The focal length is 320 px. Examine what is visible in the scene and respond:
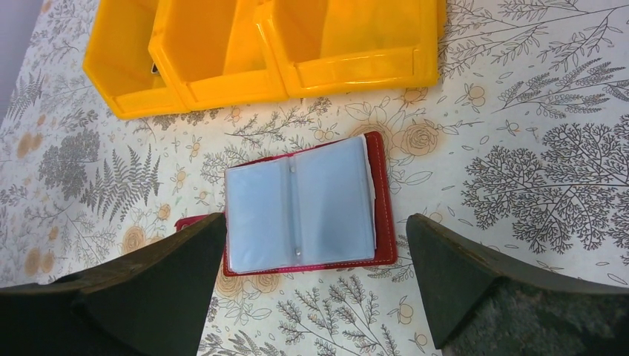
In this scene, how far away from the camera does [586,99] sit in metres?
0.204

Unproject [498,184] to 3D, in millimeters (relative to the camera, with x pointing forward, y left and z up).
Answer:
(216, -122, -2)

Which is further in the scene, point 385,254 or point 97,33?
point 97,33

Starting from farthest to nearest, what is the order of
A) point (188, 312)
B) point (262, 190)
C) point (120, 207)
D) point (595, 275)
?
point (120, 207) → point (262, 190) → point (595, 275) → point (188, 312)

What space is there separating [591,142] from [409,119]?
0.380 ft

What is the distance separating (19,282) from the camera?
0.453 m

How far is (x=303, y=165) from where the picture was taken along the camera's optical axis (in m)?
0.276

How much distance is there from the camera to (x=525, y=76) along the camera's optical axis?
0.223 metres

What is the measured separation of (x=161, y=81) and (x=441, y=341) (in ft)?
1.383

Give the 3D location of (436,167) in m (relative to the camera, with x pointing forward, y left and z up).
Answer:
(0.236, -0.087, 0.010)

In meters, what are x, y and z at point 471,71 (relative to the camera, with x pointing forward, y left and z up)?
(0.240, -0.116, 0.083)

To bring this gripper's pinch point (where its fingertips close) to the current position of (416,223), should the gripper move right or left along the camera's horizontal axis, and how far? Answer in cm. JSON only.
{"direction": "right", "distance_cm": 4.3}

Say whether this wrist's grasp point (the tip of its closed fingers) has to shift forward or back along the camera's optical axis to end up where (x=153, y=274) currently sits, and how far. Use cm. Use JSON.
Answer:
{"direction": "back", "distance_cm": 6.4}

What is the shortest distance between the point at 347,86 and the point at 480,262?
0.613ft

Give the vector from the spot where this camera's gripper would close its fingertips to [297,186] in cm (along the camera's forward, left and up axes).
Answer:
(12.6, 1.6, 1.4)

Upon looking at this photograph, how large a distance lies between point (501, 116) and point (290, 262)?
7.53 inches

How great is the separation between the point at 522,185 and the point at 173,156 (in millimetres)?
339

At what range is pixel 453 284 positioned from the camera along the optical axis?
9.9 centimetres

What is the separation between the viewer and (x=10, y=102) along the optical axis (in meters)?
0.605

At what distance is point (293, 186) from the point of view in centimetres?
27.7

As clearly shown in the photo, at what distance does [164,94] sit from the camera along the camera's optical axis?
32.7 cm

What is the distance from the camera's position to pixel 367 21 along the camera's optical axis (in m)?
0.288

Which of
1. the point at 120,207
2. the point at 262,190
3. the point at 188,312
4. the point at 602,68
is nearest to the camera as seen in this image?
the point at 188,312

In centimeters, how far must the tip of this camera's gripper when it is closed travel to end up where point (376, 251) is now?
10.2

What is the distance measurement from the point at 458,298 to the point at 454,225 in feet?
0.449

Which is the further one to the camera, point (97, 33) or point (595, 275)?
point (97, 33)
